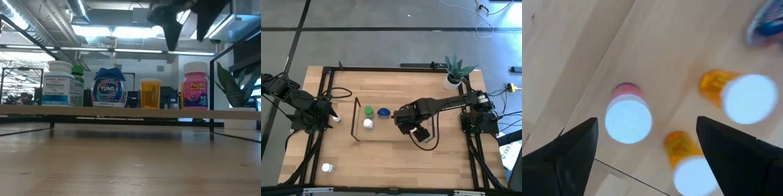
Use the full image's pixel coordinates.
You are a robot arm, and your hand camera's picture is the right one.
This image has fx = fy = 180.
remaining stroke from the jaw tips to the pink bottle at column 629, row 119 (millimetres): 35
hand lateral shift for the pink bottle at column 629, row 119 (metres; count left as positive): 0.010
